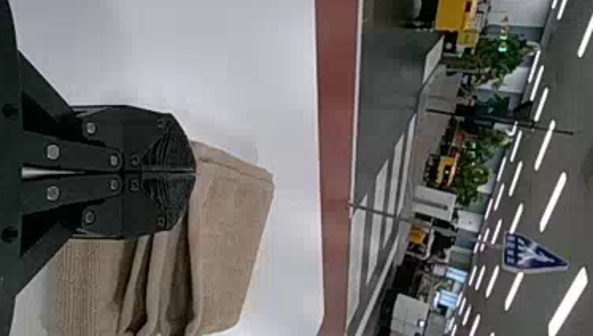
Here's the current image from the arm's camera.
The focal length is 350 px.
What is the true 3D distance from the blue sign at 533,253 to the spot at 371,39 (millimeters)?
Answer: 2465 millimeters.
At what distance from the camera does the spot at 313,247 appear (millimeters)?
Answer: 705 millimeters.
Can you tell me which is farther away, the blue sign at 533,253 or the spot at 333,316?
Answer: The spot at 333,316.
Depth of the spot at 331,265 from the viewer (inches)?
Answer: 150.0 inches.
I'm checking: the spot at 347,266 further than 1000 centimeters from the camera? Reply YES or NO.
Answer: NO.
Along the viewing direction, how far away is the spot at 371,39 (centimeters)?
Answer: 332.3 centimeters.
